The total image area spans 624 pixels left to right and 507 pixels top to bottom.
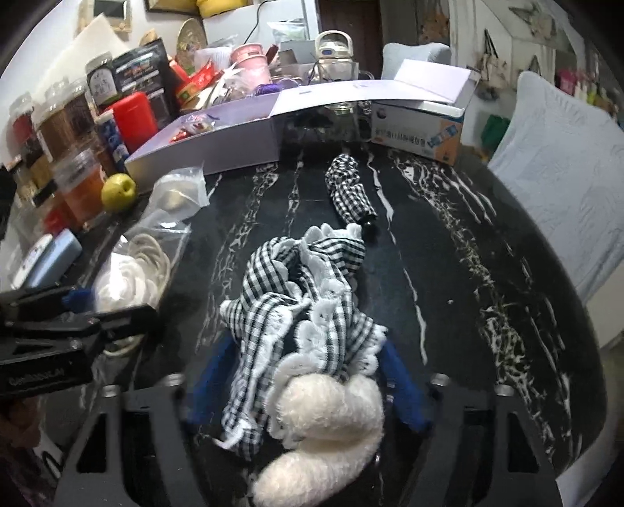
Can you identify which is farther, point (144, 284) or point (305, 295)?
point (144, 284)

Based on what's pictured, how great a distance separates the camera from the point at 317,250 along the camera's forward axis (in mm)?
119

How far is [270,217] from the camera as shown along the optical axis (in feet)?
0.660

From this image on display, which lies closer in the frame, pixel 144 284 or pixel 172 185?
pixel 144 284

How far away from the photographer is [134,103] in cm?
25.7

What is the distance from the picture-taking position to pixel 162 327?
5.57 inches

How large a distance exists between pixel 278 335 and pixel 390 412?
69 mm

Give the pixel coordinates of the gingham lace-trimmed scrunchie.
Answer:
[304, 289]

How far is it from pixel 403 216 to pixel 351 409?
16.2 centimetres

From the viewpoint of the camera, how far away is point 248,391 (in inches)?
3.25

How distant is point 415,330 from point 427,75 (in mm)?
367

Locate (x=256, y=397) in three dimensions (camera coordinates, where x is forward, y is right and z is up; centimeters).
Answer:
(8.1, -2.0, -5.1)

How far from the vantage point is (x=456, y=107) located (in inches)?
7.96

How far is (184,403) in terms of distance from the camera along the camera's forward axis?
62mm

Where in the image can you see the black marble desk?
(468, 273)

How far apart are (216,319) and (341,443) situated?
0.349ft

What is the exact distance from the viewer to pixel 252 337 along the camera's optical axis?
92 mm

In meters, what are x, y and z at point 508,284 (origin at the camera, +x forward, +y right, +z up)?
(0.131, 0.149, -0.013)

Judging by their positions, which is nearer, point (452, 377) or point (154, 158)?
point (452, 377)
